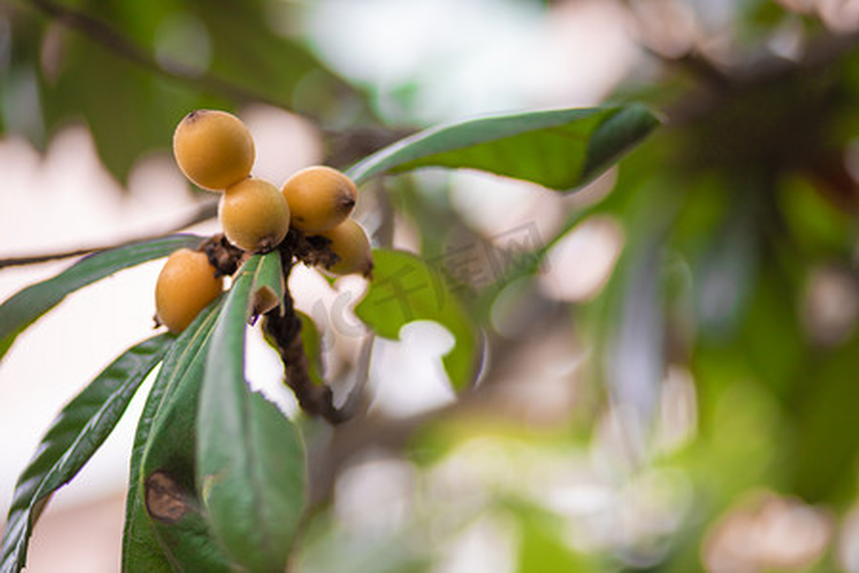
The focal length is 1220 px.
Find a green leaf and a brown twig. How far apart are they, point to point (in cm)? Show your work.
Green leaf: pixel (523, 144), depth ≈ 55.4 cm
Brown twig: pixel (293, 331), depth ≈ 50.9 cm
Offset in the image plane ≈ 13.0 cm
Depth offset = 55.4 - 50.9 = 4.5 cm
Total distance = √(offset in the image plane² + depth offset²) = √(13.0² + 4.5²) = 13.8 cm
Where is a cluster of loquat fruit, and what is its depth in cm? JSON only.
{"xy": [252, 212], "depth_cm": 46.1}
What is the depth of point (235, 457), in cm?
39.0
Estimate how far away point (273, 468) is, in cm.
38.8
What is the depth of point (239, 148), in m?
0.47
